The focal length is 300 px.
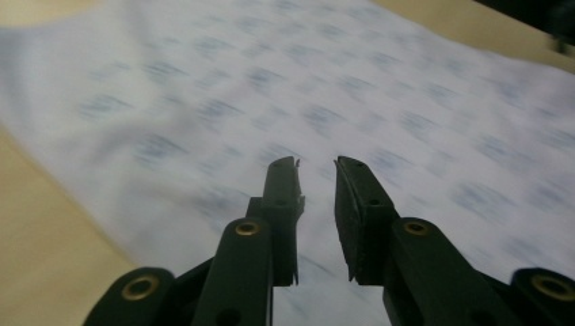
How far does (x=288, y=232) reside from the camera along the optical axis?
7.5 centimetres

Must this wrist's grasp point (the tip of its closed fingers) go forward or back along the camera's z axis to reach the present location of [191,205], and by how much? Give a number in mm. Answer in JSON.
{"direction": "forward", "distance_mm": 63}

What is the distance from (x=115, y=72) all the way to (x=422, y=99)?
0.258 m

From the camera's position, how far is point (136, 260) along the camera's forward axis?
15.6cm

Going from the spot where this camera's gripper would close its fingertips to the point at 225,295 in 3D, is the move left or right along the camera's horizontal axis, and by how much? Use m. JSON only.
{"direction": "left", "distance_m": 0.020}

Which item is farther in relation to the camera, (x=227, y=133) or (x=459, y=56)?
(x=459, y=56)

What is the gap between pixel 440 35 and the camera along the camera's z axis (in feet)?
1.083

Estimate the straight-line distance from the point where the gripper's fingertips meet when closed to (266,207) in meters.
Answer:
0.041

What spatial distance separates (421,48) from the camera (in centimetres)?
31.1

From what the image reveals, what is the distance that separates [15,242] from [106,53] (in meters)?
0.158

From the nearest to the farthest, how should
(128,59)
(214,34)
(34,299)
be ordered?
(34,299) → (128,59) → (214,34)

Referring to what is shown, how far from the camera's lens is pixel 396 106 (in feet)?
0.829

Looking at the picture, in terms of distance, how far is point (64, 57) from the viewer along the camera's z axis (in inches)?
9.09

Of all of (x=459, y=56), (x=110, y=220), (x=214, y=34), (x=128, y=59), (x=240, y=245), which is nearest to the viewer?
(x=240, y=245)

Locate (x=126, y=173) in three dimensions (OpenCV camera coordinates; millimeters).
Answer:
(-101, 6, 183)

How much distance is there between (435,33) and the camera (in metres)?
0.331

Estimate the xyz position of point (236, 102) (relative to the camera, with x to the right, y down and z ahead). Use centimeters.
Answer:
(-4.0, -4.7, 22.9)

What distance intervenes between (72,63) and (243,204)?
0.594 ft

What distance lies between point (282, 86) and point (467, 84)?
184 millimetres

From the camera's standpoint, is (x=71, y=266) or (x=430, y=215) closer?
(x=71, y=266)

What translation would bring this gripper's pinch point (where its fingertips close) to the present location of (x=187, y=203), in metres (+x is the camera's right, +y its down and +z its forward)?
(-0.070, 0.017, 0.064)

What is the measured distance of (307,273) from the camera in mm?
164

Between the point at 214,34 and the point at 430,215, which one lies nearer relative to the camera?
the point at 430,215

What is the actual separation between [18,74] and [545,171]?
1.351 feet

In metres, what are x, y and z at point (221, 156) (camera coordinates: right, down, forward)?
(-0.045, -0.004, 0.199)

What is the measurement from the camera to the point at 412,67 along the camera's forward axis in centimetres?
28.9

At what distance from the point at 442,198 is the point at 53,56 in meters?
0.314
